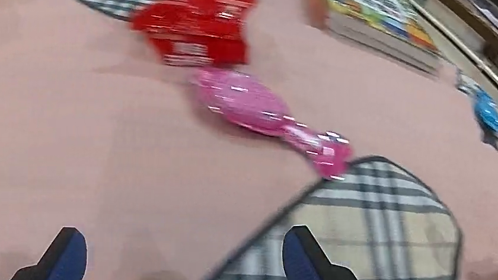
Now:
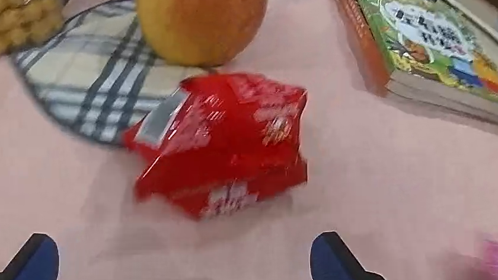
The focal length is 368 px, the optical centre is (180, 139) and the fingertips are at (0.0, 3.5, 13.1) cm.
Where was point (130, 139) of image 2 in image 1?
[133, 15]
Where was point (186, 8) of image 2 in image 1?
out of view
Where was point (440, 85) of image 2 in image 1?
[369, 27]
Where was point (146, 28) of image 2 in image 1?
out of view
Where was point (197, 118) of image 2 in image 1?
out of view
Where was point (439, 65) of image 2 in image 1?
[371, 16]
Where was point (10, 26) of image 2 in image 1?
out of view
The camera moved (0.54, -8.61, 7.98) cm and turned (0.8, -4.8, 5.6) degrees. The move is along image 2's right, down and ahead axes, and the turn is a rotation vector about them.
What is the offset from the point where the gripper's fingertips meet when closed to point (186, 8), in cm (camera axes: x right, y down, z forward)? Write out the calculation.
In image 1: out of view, so can't triangulate
Depth ≈ 21.3 cm
Right of the camera ≈ 0.4 cm
Down from the camera ≈ -8.0 cm
From the fingertips = (right, down, depth) − fingertips = (0.4, -8.0, 21.3) − (0.0, 3.5, 13.1) = (0.4, -11.5, 8.2) cm
Would closing now pinch that exact spot? no
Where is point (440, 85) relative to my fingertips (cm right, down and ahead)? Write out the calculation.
In image 1: (369, 27)
Lens distortion: too large to triangulate
Depth ≈ 22.8 cm
Right of the camera ≈ 20.0 cm
Down from the camera ≈ -4.2 cm
From the fingertips = (right, down, depth) − fingertips = (20.0, -4.2, 22.8) − (0.0, 3.5, 13.1) = (20.0, -7.7, 9.7) cm
Would closing now pinch that exact spot? no
